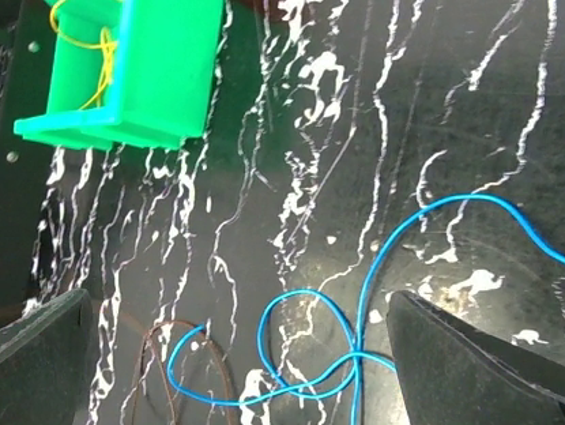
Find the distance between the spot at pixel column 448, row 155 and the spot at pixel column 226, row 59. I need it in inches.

~7.0 in

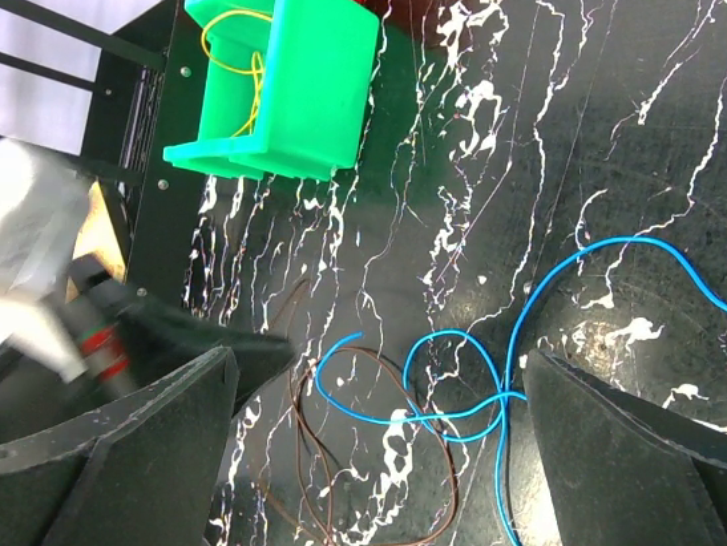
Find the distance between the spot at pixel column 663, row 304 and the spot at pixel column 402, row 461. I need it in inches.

~6.6 in

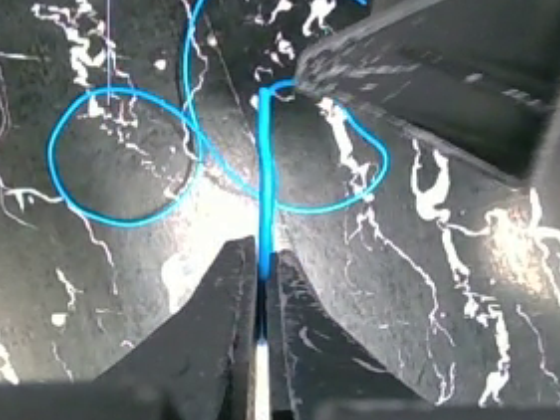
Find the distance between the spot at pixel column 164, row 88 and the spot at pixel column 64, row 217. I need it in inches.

~3.0 in

